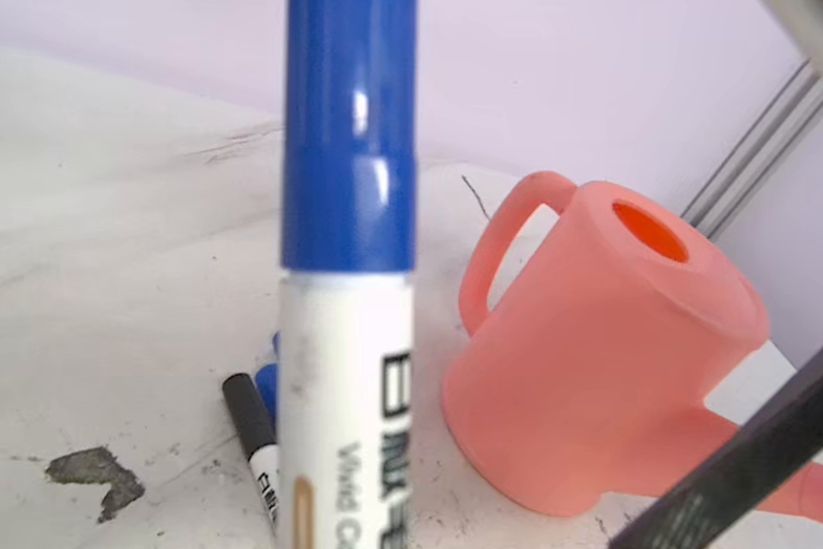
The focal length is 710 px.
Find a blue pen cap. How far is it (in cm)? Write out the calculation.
Pixel: (351, 14)
Edge pixels: (287, 72), (413, 75)
Apparent span = √((413 − 287)² + (75 − 72)²) = 126 px
True span ≈ 1.2 cm
Depth = focal length × true span ÷ apparent span = 710 × 1.2 ÷ 126 = 6.8 cm
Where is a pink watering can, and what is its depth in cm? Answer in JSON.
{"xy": [624, 323], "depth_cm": 27.9}
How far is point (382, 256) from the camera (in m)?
0.067
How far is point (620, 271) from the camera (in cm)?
27.6
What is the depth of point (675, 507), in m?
0.127
